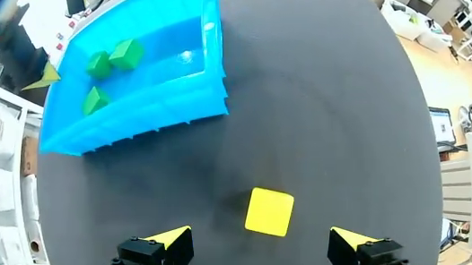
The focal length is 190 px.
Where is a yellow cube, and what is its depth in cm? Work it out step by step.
Location: (270, 209)
Edges: (249, 207), (290, 216)
Span in the image = sqrt((290 - 249)^2 + (216 - 207)^2) = 42 px
Physical span: about 3.0 cm
Distance from the camera = focal length * physical span / span in the image = 190 * 3.0 / 42 = 13.6 cm
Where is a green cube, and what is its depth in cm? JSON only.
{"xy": [126, 56], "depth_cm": 14.9}
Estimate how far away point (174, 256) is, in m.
0.080
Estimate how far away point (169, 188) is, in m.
0.163
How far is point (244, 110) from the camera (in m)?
0.171
